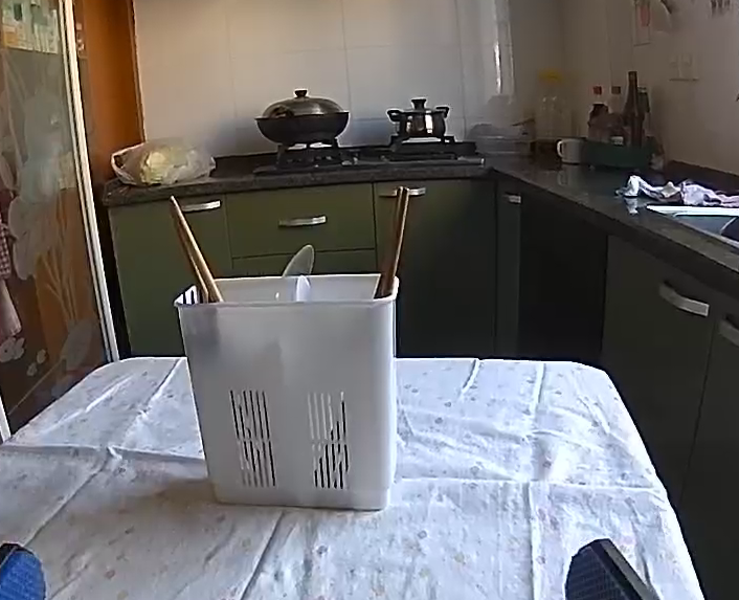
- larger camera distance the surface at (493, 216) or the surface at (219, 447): surface at (493, 216)
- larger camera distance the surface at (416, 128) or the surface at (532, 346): surface at (416, 128)
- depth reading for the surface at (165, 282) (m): 2.06
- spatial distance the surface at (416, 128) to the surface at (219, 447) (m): 1.95
